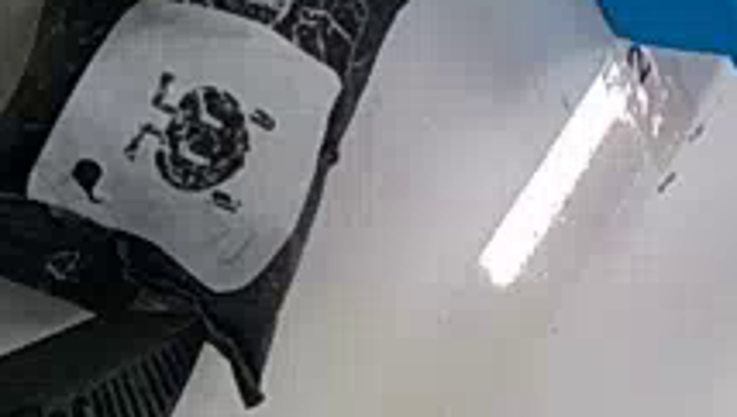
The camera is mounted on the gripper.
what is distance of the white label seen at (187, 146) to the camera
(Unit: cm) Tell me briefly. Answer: It's roughly 17.8 cm from the lens.
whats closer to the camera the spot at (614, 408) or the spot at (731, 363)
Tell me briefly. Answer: That's the spot at (614, 408).
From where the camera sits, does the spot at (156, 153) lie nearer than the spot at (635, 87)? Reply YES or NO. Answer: YES
